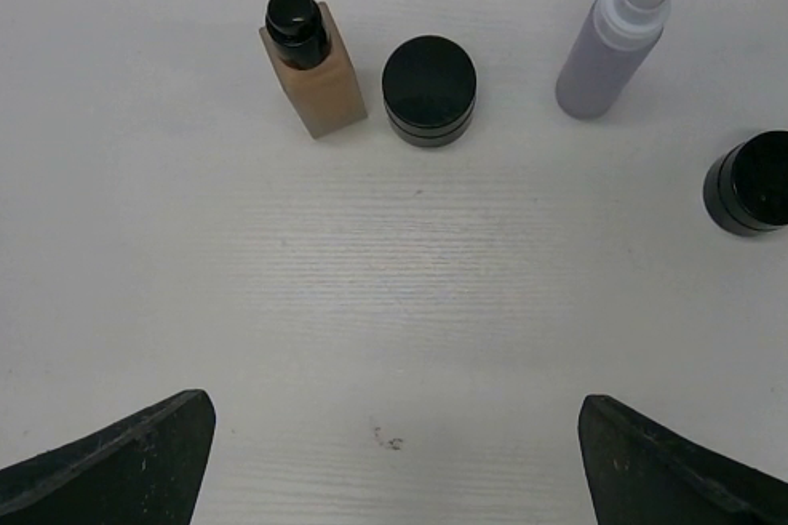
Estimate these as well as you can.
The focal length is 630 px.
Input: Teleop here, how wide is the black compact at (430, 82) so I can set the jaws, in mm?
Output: Approximately 43 mm.
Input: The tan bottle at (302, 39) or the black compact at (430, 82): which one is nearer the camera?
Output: Looks like the tan bottle.
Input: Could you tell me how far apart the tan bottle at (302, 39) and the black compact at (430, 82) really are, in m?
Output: 0.072 m or so.
